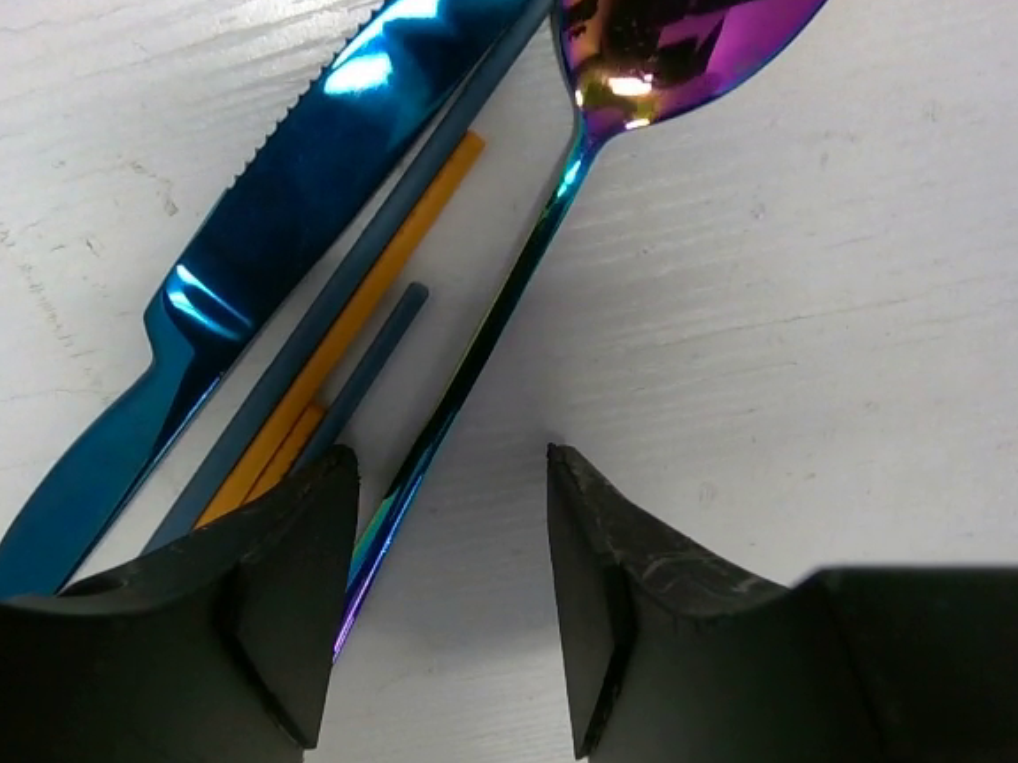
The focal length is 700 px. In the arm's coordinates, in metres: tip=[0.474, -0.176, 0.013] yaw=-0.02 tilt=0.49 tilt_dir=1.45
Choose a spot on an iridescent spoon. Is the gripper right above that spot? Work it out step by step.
Iridescent spoon: pixel (701, 20)
Where the gripper would land: (450, 452)
Error right in the picture ≈ 0.041 m
Error up in the picture ≈ 0.084 m
Picture right, in the arm's axes = (cos(yaw), sin(yaw)) = (cos(-0.02), sin(-0.02)) = (1.000, -0.020)
Picture up, in the arm's axes = (-sin(yaw), cos(yaw)) = (0.020, 1.000)
Move = error right × picture right + error up × picture up = 0.041 × (1.000, -0.020) + 0.084 × (0.020, 1.000) = (0.043, 0.083) m
Goal = tip + move = (0.474, -0.176) + (0.043, 0.083) = (0.517, -0.093) m
Distance to move = √(0.043² + 0.083²) = 0.093 m
Lined up (within 0.02 m)? 0.093 ≥ 0.02, so no
